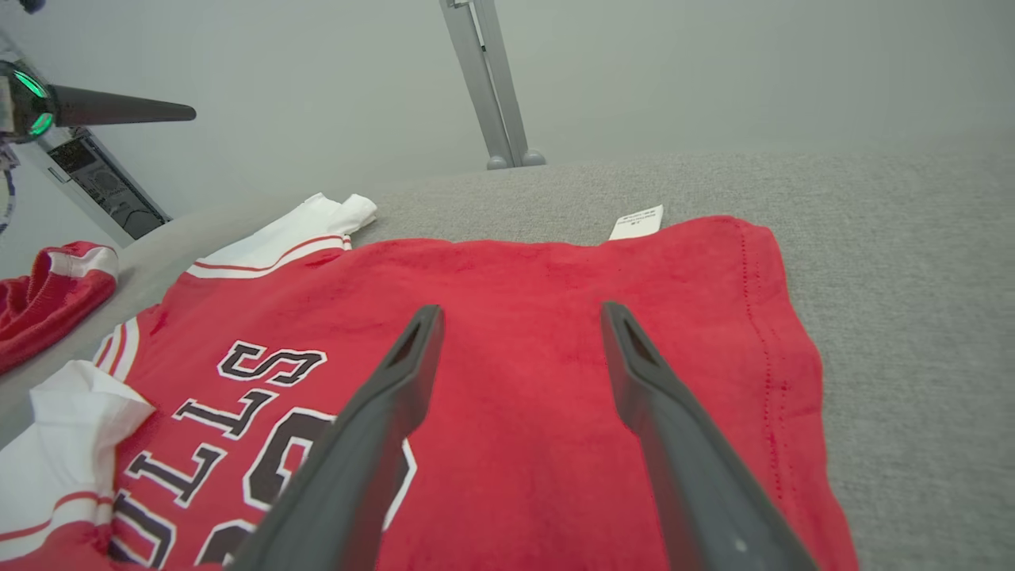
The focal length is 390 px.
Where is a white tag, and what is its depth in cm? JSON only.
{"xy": [636, 224], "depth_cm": 22.5}
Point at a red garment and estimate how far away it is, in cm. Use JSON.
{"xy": [75, 286], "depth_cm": 35.7}
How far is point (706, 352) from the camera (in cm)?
15.0
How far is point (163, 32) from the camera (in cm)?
68.5
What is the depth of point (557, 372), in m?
0.16
